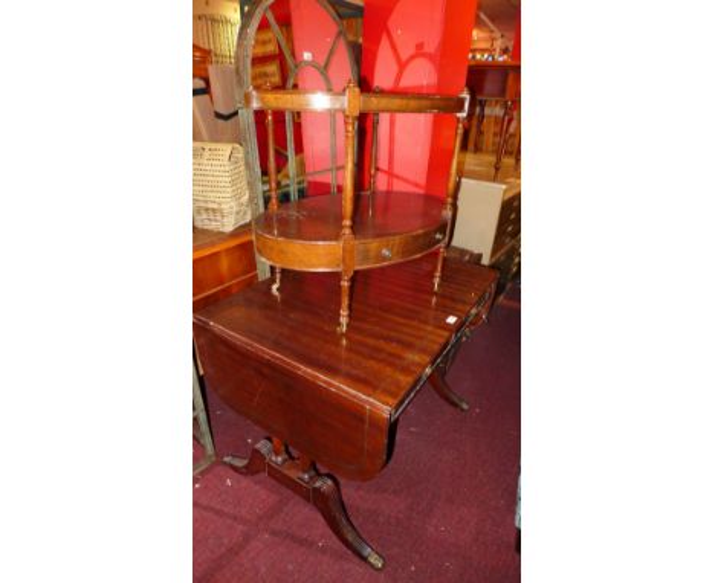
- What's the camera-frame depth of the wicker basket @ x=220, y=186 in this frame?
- about 198 cm
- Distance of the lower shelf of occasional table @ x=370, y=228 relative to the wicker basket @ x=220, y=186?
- about 83 cm
